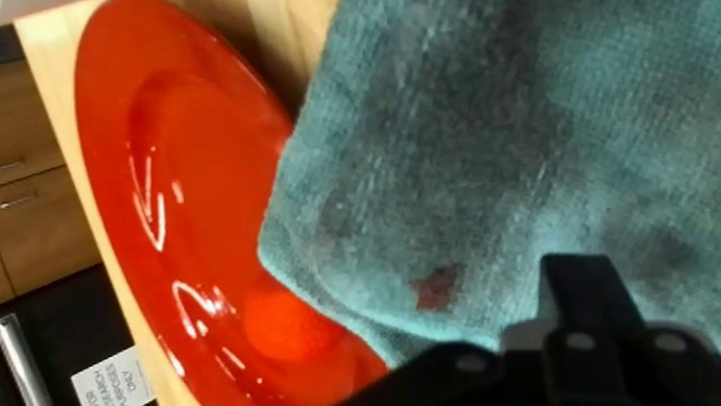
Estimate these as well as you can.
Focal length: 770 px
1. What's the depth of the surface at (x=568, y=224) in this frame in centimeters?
17.4
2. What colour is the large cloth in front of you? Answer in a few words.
Teal, a greyish blue-green
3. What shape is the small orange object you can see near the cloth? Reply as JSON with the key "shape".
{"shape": "round"}
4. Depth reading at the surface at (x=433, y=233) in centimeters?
18.2
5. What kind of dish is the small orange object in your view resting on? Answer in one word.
Plate
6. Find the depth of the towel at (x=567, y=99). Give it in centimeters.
16.4
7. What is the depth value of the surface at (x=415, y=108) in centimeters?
16.7
